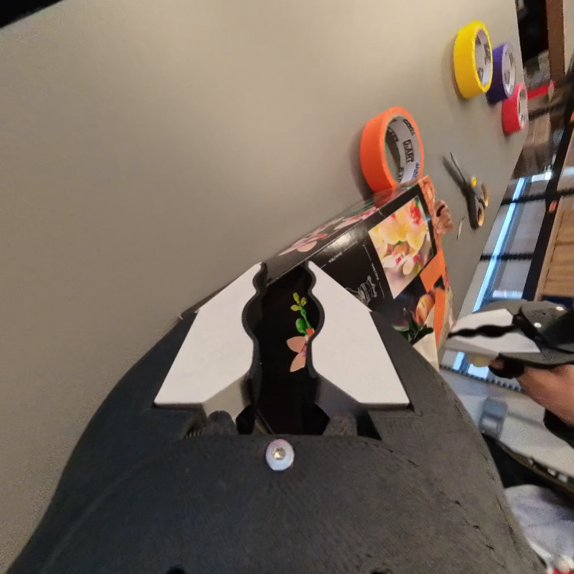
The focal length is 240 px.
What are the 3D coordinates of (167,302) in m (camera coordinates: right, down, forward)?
(-0.083, 0.011, 0.167)

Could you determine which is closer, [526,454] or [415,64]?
[415,64]

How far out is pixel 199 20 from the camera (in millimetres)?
167

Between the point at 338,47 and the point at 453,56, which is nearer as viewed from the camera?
the point at 338,47

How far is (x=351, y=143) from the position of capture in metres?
0.265

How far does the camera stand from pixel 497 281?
7.264ft

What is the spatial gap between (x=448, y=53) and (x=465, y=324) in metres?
0.423

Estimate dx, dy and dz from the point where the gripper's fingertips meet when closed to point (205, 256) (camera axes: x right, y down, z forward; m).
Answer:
(-0.061, -0.008, 0.027)

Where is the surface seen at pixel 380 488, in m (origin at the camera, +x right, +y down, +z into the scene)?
(0.018, 0.038, 0.045)

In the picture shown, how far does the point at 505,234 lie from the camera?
2.419 meters

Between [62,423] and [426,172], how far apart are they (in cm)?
48.0

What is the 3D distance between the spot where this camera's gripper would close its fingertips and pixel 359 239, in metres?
0.069

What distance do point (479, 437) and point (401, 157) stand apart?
337 millimetres

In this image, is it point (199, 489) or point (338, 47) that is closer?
point (199, 489)

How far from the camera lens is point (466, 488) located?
0.048 metres

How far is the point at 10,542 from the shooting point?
0.129 m

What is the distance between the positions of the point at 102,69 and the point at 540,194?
2.502 m

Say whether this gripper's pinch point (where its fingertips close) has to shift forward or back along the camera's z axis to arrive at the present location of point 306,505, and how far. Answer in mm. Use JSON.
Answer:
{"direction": "back", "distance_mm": 109}

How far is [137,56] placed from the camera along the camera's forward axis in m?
0.148

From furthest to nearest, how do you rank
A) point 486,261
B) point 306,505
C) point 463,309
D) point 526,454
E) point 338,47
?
point 486,261
point 463,309
point 526,454
point 338,47
point 306,505

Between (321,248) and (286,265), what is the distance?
2.7cm

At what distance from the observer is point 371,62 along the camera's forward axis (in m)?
0.275

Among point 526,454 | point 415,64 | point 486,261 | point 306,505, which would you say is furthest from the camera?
point 486,261

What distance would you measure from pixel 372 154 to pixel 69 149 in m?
0.255

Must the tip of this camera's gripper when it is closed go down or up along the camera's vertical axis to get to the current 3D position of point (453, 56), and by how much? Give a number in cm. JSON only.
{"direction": "up", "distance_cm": 35.8}

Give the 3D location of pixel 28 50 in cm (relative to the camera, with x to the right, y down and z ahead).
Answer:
(-13.0, -11.9, 12.2)

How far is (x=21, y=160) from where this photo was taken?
123mm
